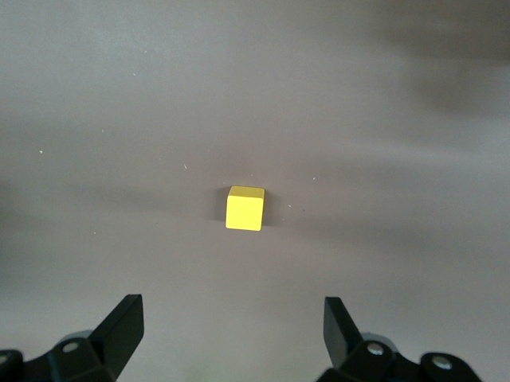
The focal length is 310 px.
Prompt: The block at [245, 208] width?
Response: 5.1 centimetres

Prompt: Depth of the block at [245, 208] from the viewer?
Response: 42.7 centimetres

